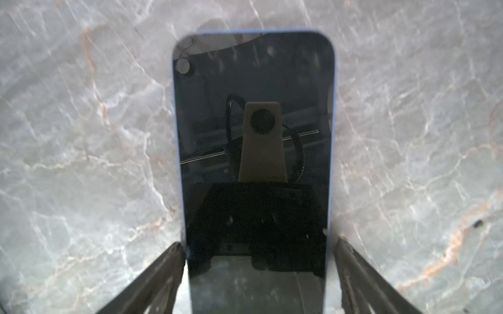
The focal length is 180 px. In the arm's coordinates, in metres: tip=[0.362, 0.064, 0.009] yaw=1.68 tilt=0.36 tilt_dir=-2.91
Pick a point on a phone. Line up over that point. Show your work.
Phone: pixel (255, 136)
Where the gripper would land: (256, 252)
Offset right in the picture ≈ 0.000 m
Offset up in the picture ≈ 0.057 m
Picture right, in the arm's axes = (cos(yaw), sin(yaw)) = (cos(1.68), sin(1.68)) = (-0.109, 0.994)
Picture up, in the arm's axes = (-sin(yaw), cos(yaw)) = (-0.994, -0.109)
Move = offset right × picture right + offset up × picture up = 0.000 × (-0.109, 0.994) + 0.057 × (-0.994, -0.109) = (-0.057, -0.006) m
Goal = tip + move = (0.362, 0.064) + (-0.057, -0.006) = (0.305, 0.058) m
Length of the move = √((-0.057)² + (-0.006)²) = 0.057 m
Lined up already (within 0.02 m)? 0.057 ≥ 0.02, so no
